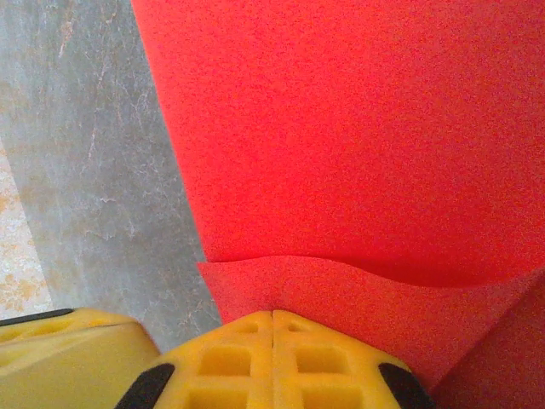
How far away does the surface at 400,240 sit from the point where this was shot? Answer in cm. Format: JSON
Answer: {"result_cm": 6.1}
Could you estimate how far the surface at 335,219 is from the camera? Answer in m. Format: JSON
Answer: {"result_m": 0.070}
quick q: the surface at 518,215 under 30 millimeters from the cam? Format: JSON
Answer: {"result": false}
